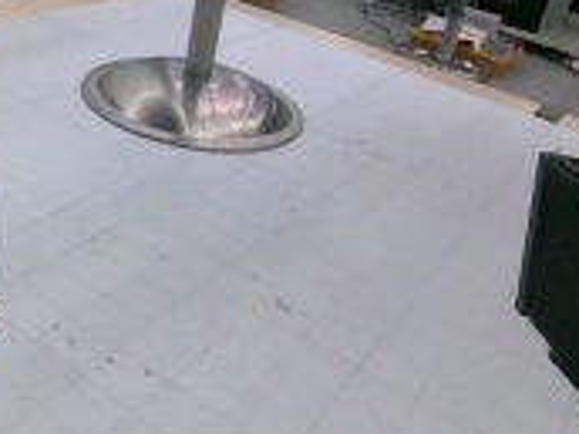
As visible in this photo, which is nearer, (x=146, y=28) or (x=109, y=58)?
(x=109, y=58)

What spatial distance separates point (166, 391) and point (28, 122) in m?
0.215

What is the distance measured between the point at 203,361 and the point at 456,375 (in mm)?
101

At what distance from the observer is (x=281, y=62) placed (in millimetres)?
598

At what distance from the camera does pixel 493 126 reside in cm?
57.3

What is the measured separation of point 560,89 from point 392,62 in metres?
2.592

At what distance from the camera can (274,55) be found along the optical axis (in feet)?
1.987

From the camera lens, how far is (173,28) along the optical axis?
61.5 cm

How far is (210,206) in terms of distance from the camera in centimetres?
37.0

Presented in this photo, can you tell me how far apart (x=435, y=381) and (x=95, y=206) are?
17.0 cm

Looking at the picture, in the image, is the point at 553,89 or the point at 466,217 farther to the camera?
the point at 553,89

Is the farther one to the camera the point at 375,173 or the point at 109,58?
the point at 109,58

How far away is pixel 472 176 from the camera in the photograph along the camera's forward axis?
0.480 m

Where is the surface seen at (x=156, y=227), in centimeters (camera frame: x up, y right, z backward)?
(-0.5, -6.4, -34.4)

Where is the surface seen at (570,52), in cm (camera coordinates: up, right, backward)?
(73.7, 122.6, -337.6)

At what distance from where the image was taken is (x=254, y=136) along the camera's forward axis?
0.451 m

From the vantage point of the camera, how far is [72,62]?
1.635ft

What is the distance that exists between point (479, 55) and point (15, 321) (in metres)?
2.774

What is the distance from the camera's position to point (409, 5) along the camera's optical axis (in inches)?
138.60

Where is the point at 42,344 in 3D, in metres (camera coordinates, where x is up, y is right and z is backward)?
(-0.046, -0.089, -0.258)

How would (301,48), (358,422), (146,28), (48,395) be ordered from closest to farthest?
(48,395), (358,422), (146,28), (301,48)

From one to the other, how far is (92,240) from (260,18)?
0.449 metres

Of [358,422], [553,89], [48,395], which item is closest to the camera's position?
[48,395]
